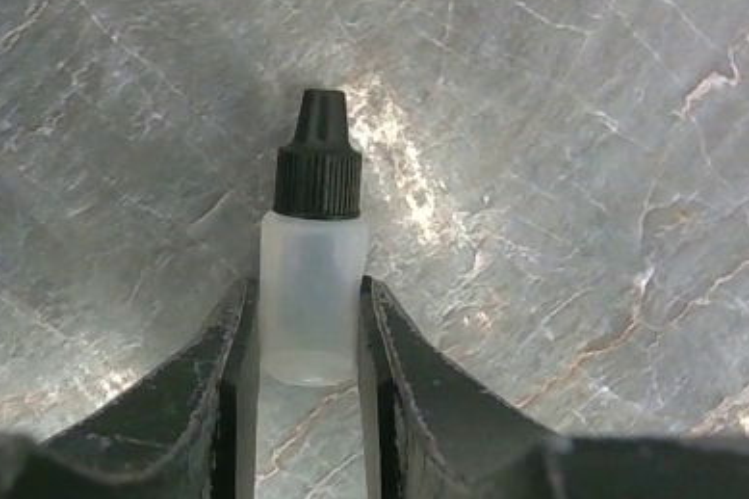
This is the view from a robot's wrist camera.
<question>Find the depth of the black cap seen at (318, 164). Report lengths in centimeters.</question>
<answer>~14.2 cm</answer>
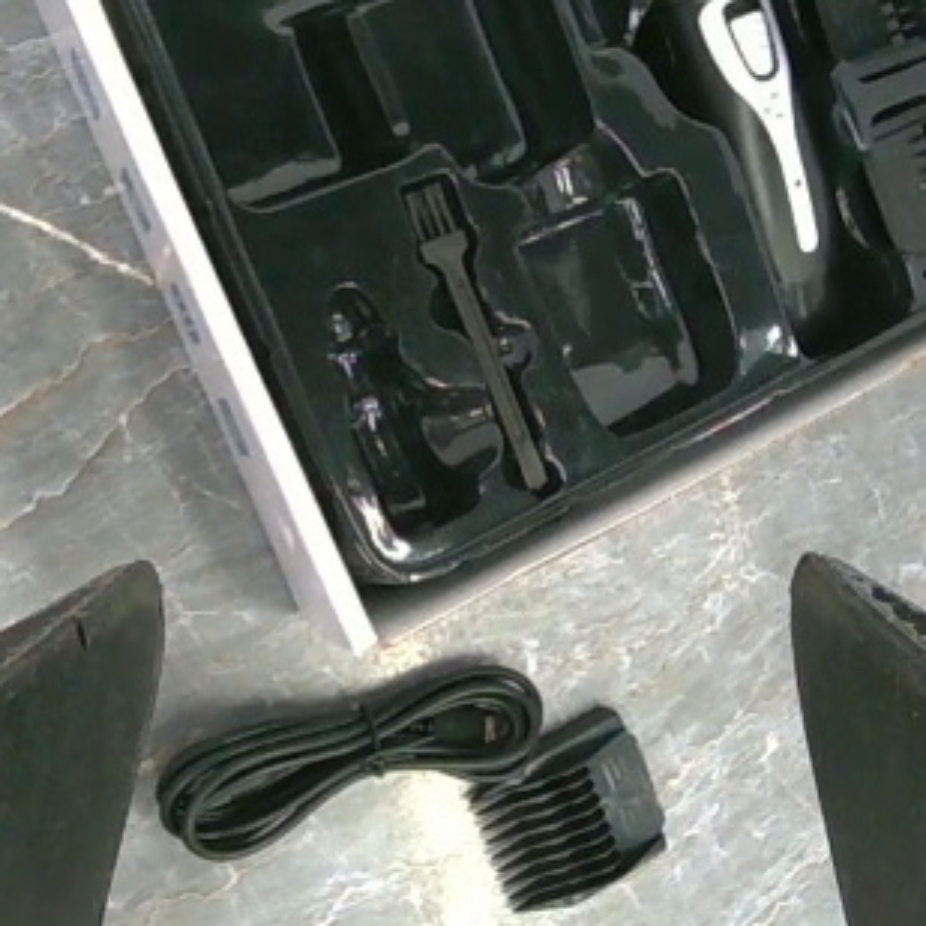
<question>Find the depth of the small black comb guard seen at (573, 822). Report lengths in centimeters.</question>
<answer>~35.1 cm</answer>
